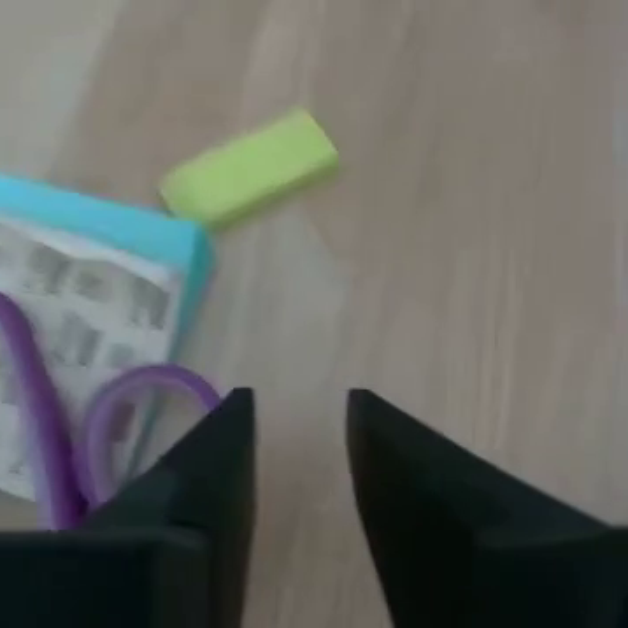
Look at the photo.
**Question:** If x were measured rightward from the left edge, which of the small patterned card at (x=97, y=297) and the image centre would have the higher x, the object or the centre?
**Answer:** the centre

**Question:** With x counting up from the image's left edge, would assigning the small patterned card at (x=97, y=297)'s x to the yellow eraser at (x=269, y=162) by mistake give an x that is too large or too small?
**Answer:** too small

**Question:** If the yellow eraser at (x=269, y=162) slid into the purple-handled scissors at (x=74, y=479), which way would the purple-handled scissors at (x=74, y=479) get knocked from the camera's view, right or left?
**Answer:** left

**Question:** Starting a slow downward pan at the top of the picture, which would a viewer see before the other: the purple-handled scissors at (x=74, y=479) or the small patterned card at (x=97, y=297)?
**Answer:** the small patterned card

